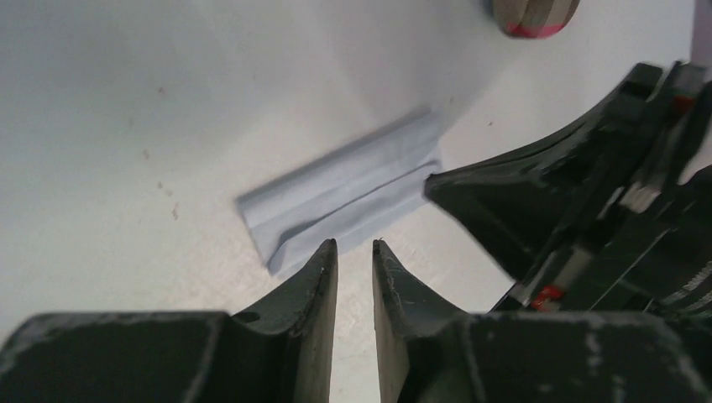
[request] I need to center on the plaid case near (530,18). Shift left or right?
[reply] Right.
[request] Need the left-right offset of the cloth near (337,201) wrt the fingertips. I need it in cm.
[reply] 1.1 cm to the left.
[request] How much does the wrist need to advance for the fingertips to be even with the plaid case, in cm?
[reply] 13.4 cm.
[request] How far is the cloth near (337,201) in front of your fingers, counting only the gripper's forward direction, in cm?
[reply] 6.0 cm.
